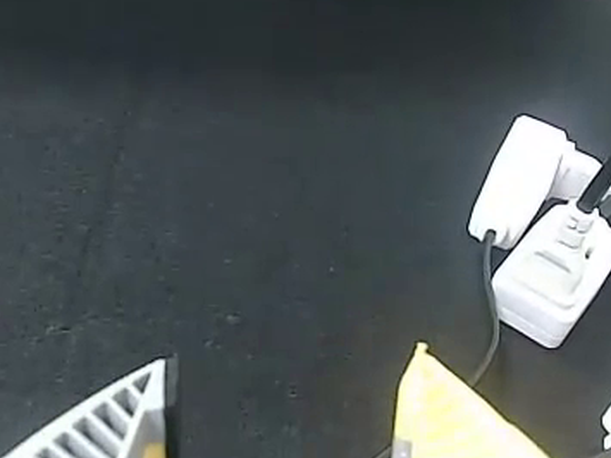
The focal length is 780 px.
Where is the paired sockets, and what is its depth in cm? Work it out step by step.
Location: (561, 281)
Endpoints: (519, 244), (594, 299)
Apparent size = √((594 − 519)² + (299 − 244)²) = 93 px
Actual size ≈ 3.0 cm
Depth = focal length × actual size / apparent size = 780 × 3.0 / 93 = 25.2 cm
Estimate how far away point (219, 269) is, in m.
0.29
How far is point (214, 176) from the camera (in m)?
0.32
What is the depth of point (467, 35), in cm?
39.4
